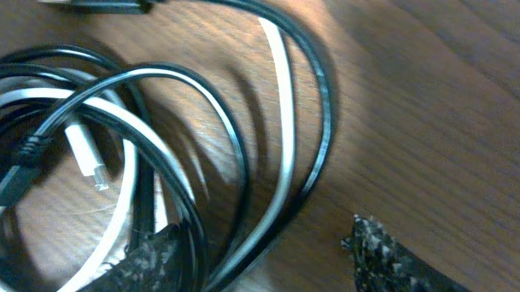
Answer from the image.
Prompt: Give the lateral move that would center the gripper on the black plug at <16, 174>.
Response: left by 3.4 in

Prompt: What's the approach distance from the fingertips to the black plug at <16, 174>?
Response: 0.5 in

